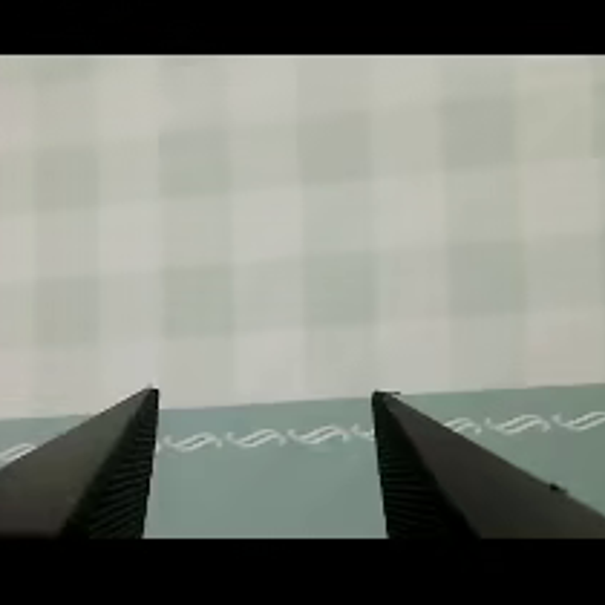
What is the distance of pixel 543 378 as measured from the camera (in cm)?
37.5

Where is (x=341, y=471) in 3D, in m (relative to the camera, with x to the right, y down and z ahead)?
(0.021, 0.093, 0.380)

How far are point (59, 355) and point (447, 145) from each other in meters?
0.252

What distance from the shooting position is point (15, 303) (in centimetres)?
40.3

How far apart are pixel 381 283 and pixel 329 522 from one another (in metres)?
0.134

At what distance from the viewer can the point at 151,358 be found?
39.3cm

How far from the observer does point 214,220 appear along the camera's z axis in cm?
39.6

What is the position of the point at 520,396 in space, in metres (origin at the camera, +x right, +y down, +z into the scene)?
(0.116, 0.050, 0.375)

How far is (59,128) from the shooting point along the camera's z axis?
1.341 ft

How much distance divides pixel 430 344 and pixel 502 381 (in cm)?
4.3

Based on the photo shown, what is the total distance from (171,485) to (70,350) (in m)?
0.098

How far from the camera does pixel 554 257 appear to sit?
378mm

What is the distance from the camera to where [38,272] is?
404 mm

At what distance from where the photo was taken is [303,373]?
38.6 centimetres

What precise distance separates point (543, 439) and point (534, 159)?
5.93 inches

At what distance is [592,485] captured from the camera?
1.212 ft

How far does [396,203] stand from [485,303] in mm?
74

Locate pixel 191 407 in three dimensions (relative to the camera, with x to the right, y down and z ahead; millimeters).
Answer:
(-63, 60, 389)
